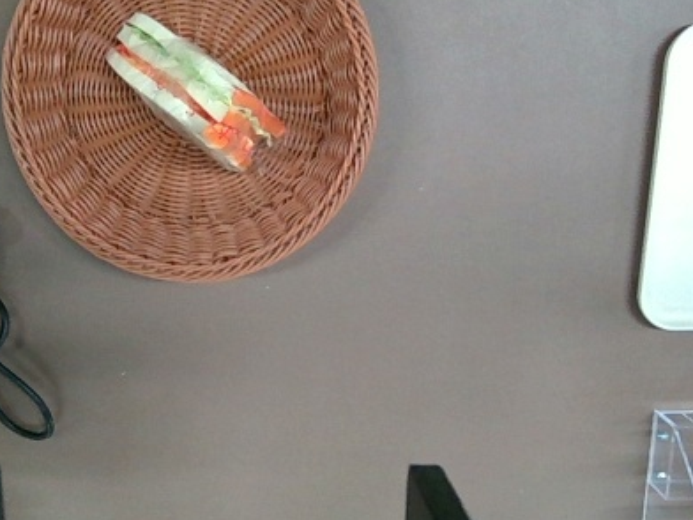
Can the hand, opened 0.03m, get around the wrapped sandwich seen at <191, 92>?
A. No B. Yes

A

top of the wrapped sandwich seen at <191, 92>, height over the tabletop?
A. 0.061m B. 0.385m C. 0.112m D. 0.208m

C

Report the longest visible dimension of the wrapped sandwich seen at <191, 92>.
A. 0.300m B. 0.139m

B

